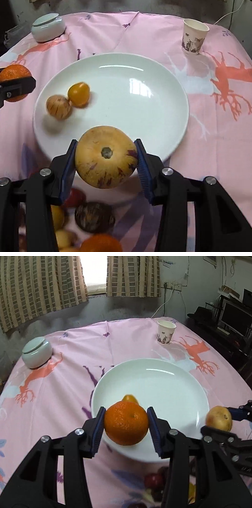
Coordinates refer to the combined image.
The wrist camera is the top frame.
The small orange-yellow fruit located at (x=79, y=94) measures 1.5 inches across.
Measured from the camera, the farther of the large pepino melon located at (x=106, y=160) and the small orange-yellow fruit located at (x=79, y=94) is the small orange-yellow fruit.
